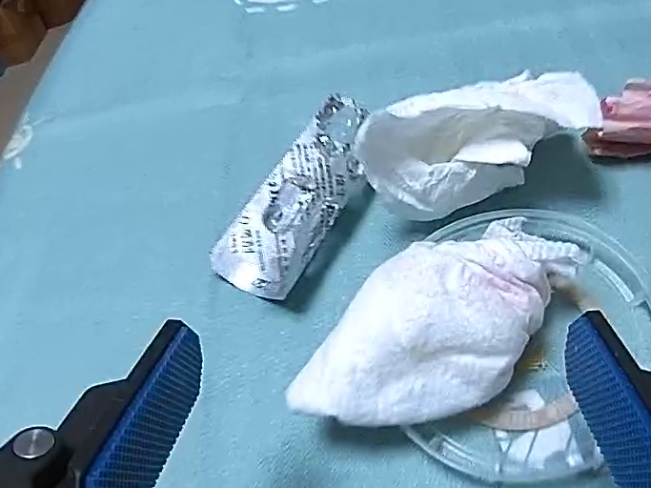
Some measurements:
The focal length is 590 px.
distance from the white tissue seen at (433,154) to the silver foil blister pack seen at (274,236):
5.6cm
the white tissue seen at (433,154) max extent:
7.9cm
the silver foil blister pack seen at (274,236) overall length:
7.6cm
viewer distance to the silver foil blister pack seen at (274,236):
18.4cm
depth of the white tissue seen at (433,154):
18.4cm
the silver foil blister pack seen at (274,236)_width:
2.6cm
